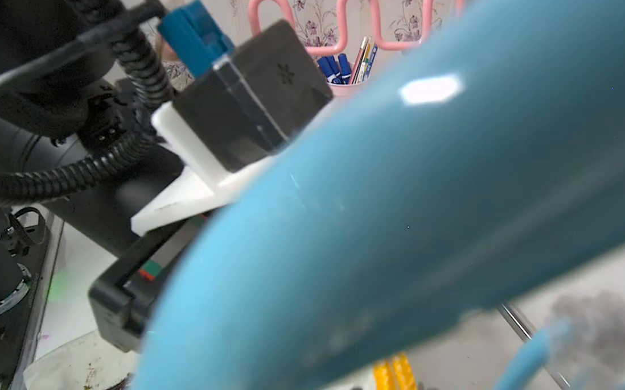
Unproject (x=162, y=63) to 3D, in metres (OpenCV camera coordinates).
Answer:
(-0.046, -0.039, 0.133)

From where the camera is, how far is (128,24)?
0.115m

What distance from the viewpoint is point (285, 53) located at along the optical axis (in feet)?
0.372

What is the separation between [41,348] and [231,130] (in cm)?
42.8

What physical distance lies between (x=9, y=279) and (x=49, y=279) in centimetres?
4.1

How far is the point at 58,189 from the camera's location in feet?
0.536

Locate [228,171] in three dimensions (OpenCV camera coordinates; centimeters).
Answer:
(-2.4, -0.7, 12.4)

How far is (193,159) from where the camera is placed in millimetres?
124

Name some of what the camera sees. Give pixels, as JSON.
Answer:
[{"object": "blue hanger", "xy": [489, 150]}]

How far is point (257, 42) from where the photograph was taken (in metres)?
0.108

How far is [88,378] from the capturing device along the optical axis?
393 mm

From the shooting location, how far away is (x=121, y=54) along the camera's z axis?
0.402ft

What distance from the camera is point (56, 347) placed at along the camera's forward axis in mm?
434

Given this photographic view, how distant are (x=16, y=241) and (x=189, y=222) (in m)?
0.448
